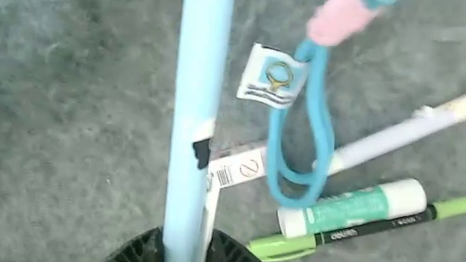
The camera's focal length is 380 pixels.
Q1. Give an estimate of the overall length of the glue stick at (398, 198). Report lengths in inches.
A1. 3.3

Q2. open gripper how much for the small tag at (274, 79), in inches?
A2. 1.3

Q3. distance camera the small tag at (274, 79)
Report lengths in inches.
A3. 8.0

